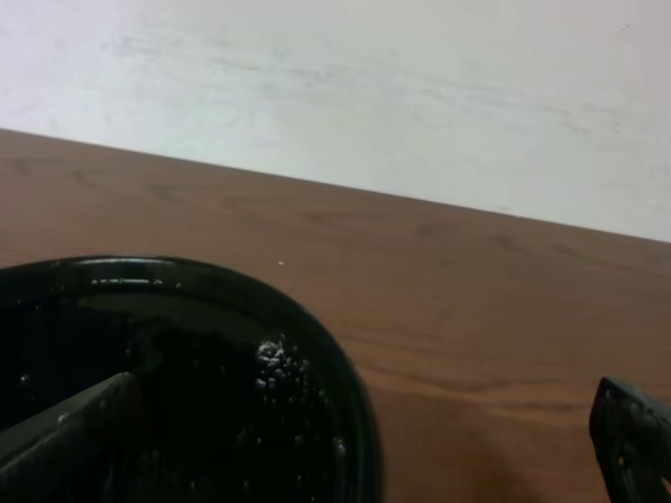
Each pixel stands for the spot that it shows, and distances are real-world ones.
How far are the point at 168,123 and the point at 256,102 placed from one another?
136 millimetres

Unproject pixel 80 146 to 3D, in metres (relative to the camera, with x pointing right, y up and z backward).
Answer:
(-0.376, 0.156, -0.689)

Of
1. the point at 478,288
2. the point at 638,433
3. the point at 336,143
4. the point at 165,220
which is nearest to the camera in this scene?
the point at 638,433

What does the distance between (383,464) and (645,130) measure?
493 millimetres

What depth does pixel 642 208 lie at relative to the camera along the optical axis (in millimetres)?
554

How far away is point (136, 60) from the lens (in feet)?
1.97

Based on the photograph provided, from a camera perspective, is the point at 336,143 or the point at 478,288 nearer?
the point at 478,288

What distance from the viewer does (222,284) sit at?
1.290 ft

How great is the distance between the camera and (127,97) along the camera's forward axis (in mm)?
632

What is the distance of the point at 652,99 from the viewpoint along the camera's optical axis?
0.49 meters

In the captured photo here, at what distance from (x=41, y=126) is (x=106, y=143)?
0.353ft

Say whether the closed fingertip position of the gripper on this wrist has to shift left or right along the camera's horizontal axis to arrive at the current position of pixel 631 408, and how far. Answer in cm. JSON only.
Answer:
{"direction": "right", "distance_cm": 4.8}

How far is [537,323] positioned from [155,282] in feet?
1.11

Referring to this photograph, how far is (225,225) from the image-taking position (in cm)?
51.2

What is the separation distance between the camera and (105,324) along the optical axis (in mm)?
352

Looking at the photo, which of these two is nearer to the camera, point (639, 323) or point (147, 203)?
point (639, 323)

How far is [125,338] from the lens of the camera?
1.119 ft

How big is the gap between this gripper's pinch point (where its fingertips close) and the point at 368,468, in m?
0.18

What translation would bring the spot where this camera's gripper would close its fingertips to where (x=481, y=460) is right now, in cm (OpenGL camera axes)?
(8.6, -9.6, -18.3)

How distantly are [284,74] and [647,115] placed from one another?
0.43 meters

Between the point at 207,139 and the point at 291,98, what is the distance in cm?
13.9

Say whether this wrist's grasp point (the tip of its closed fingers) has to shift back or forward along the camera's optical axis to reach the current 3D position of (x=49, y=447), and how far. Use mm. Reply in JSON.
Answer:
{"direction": "back", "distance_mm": 24}

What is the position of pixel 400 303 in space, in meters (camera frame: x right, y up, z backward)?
(0.060, -0.048, -0.412)

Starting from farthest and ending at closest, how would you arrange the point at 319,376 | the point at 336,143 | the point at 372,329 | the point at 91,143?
the point at 91,143 → the point at 336,143 → the point at 372,329 → the point at 319,376

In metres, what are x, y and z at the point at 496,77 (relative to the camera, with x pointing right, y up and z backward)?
(0.190, 0.204, -0.519)

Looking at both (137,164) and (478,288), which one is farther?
(137,164)

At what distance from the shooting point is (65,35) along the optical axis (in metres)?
0.61
